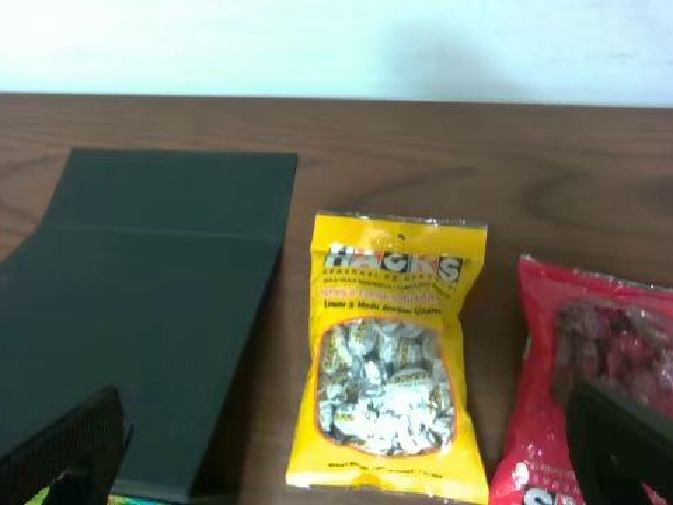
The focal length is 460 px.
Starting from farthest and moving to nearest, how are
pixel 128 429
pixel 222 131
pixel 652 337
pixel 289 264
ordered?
pixel 222 131 > pixel 289 264 > pixel 652 337 > pixel 128 429

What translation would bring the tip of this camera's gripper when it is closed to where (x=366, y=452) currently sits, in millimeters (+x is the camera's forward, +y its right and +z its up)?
(157, 17, -77)

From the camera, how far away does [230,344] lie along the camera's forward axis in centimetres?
25.9

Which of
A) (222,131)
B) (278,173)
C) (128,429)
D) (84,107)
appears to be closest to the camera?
(128,429)

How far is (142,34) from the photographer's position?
362 mm

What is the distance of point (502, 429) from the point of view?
0.886 feet

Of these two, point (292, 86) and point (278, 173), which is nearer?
point (278, 173)

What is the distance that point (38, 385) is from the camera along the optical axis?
24.2cm

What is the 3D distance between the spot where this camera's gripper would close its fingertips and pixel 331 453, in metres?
0.180

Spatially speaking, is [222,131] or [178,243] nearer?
[178,243]

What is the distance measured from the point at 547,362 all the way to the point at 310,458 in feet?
0.474

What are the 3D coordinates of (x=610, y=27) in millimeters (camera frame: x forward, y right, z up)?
(316, 193, 159)

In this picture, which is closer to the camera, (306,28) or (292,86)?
(306,28)

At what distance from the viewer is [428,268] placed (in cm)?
28.7

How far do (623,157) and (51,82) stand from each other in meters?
0.493

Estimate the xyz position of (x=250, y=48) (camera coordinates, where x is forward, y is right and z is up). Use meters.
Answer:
(0.365, -0.069, 0.164)

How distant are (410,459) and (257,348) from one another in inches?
4.72

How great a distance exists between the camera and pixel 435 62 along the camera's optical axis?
1.175 ft

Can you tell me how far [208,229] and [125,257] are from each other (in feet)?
0.201

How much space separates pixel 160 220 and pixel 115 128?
112 mm

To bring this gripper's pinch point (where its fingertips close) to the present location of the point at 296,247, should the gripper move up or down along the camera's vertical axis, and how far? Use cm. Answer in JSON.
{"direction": "up", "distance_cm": 3.8}

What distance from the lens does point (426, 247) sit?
0.962 ft

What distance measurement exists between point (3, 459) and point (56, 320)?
248 mm

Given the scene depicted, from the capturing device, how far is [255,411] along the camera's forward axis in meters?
0.288

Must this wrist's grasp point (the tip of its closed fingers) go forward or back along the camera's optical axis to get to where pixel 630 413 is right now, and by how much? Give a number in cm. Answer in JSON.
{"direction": "back", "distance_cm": 1.8}

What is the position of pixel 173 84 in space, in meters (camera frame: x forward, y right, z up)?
(0.406, -0.147, 0.150)

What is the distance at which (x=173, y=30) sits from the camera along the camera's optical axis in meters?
0.356
